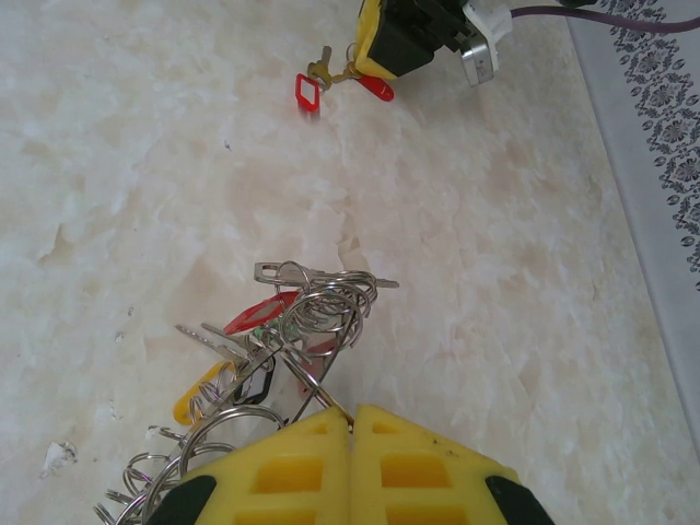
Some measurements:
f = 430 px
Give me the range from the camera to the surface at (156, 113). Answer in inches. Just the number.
11.6
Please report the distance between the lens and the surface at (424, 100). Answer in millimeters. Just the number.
445
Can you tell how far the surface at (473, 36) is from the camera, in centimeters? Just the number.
36.1
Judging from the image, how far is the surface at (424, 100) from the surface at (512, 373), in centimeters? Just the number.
28.3
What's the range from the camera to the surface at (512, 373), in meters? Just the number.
0.378
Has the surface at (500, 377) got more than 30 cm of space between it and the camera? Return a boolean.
true
